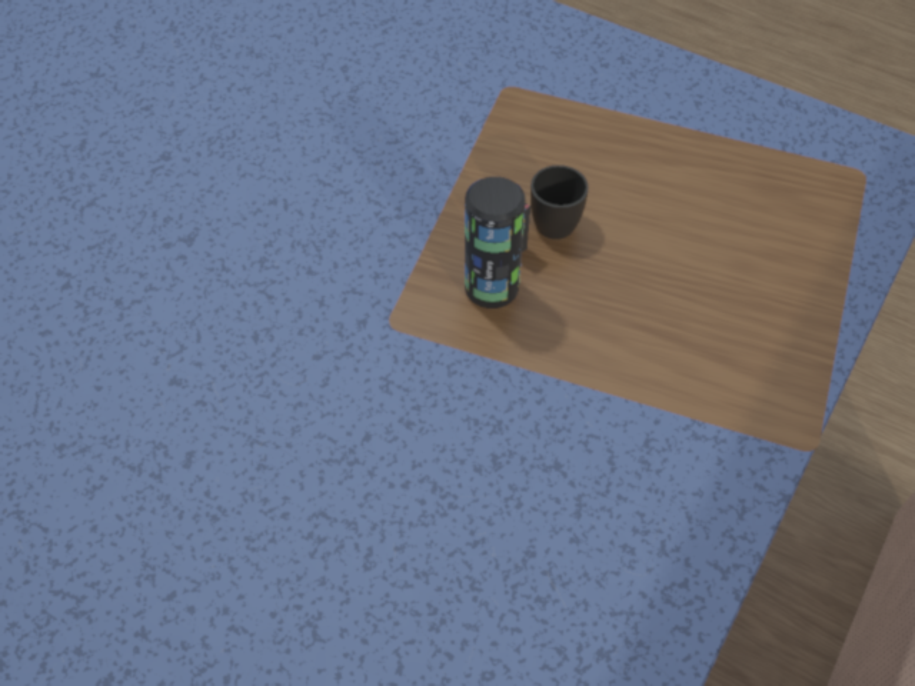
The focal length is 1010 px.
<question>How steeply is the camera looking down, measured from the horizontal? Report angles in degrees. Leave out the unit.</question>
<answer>56</answer>
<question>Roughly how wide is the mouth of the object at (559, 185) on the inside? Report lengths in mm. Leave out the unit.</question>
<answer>51</answer>
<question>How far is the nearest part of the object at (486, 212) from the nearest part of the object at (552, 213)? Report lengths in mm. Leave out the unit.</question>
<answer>52</answer>
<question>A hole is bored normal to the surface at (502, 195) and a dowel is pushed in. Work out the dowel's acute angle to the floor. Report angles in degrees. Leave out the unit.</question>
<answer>90</answer>
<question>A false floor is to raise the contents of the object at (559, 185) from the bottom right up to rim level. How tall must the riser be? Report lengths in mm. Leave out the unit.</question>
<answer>53</answer>
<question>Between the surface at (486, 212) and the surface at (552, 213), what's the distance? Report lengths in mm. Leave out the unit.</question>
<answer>134</answer>
